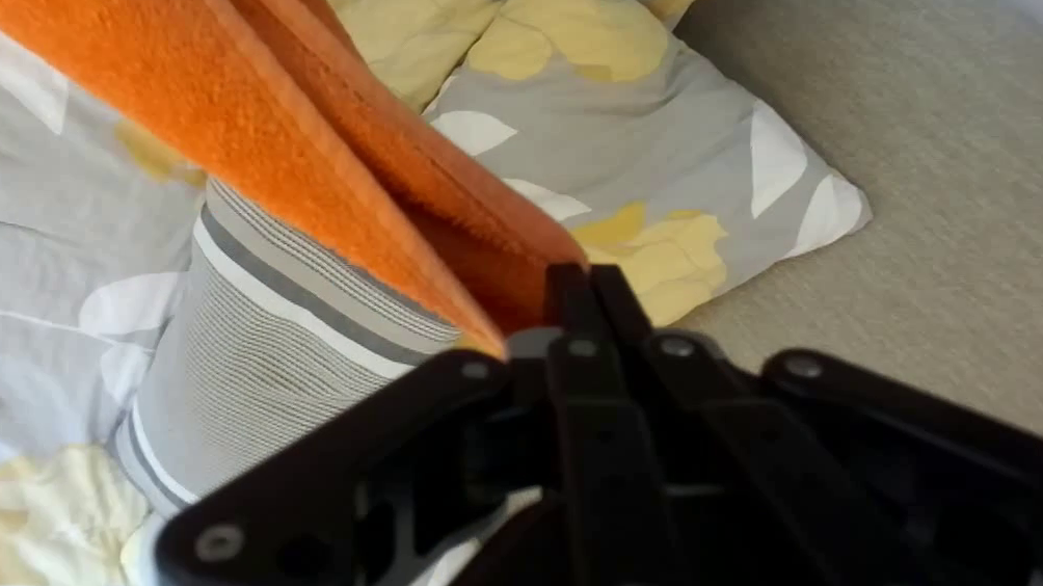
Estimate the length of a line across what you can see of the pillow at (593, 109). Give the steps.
Physical size ≈ 38.7 cm
Edge pixels: (494, 19), (767, 266)
Size in the image = sqrt((767 - 494)^2 + (266 - 19)^2) = 368 px
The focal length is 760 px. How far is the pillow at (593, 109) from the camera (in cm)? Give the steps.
Depth = focal length * physical size / size in the image = 760 * 38.7 / 368 = 79.9 cm
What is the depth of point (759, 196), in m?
0.772
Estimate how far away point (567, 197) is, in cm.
76.5
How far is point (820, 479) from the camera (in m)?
0.088
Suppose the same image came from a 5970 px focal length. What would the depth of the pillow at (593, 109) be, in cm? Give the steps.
Depth = focal length * physical size / size in the image = 5970 * 38.7 / 368 = 627.8 cm
